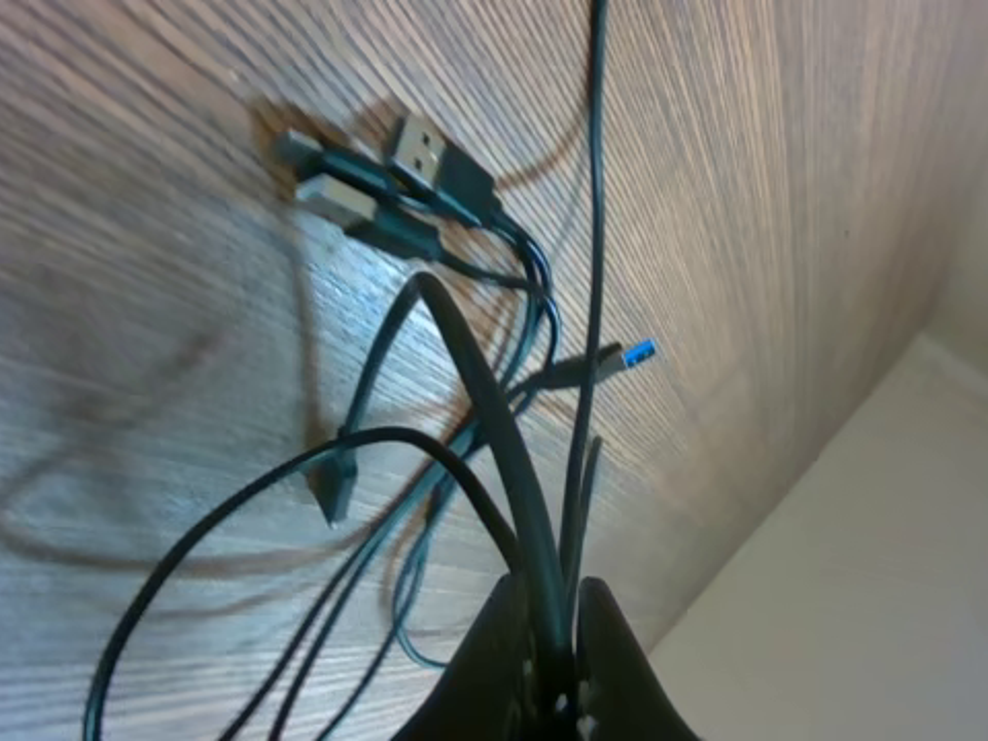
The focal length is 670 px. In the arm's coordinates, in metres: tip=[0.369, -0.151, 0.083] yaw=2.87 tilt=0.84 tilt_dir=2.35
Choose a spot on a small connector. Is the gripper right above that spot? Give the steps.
Small connector: at (429, 163)
Going straight down, the gripper lands at: (238, 285)
Gap right in the picture ≈ 0.048 m
Gap up in the picture ≈ 0.011 m
Picture right, in the arm's axes = (cos(yaw), sin(yaw)) = (cos(2.87), sin(2.87)) = (-0.963, 0.268)
Picture up, in the arm's axes = (-sin(yaw), cos(yaw)) = (-0.268, -0.963)
Move = gap right × picture right + gap up × picture up = 0.048 × (-0.963, 0.268) + 0.011 × (-0.268, -0.963) = (-0.049, 0.002) m
Target = tip + move = (0.369, -0.151) + (-0.049, 0.002) = (0.320, -0.149) m
Distance to move = √((-0.049)² + 0.002²) = 0.049 m
Lined up (within 0.02 m)? 0.049 ≥ 0.02, so no
